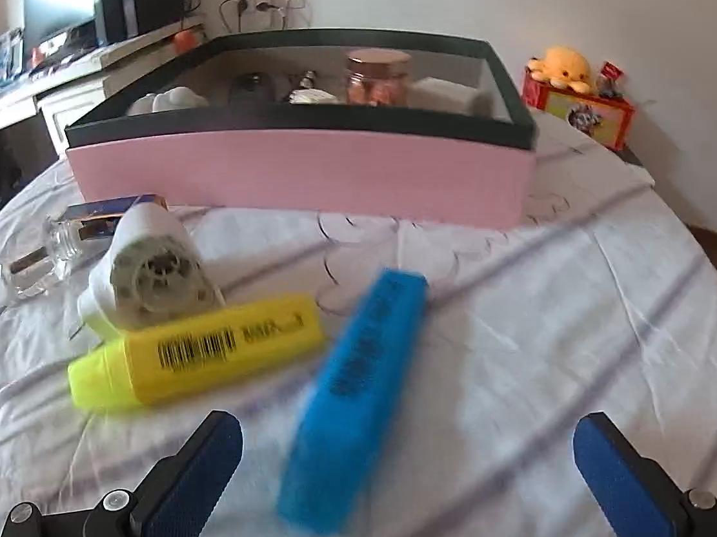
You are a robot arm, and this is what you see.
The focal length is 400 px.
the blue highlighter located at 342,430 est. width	0.024m.
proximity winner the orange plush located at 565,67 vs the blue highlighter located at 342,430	The blue highlighter.
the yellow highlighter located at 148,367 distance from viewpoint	0.116m.
